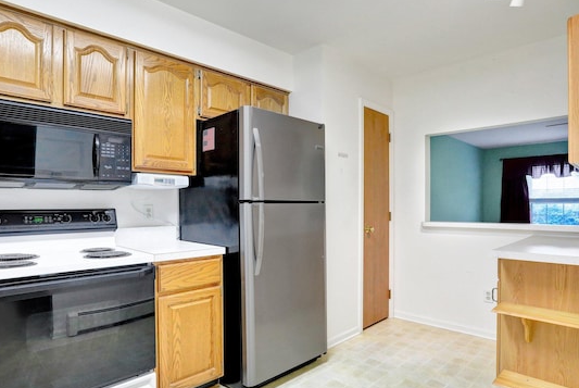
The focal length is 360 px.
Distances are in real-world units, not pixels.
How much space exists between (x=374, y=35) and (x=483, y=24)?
2.51ft

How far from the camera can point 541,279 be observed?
202 cm

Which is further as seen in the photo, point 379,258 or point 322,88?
point 379,258

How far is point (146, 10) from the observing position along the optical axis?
7.19 feet

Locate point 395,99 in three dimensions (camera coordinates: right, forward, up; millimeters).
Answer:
(1126, 3833, 1005)

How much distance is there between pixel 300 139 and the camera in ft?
8.16

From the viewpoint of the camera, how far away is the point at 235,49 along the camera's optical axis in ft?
8.88

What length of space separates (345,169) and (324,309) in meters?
1.21

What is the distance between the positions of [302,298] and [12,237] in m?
1.78

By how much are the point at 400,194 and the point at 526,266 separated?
178cm

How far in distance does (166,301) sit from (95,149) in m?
0.97

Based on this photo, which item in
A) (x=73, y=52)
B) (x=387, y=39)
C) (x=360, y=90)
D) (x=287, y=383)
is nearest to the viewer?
(x=73, y=52)

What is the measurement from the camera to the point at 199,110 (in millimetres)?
2508

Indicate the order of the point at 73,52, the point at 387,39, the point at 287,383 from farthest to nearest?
the point at 387,39, the point at 287,383, the point at 73,52

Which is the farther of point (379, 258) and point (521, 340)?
point (379, 258)

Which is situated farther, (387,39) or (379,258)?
(379,258)

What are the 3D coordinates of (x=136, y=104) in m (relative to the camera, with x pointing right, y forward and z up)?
(-0.96, 2.19, 0.56)

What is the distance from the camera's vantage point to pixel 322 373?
250cm

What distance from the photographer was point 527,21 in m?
2.61

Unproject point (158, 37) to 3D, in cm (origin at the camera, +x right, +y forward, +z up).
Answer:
(-85, 225, 101)

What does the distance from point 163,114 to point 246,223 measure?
0.91 meters

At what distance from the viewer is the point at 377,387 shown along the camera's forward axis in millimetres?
2317

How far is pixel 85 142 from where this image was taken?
1.99 m
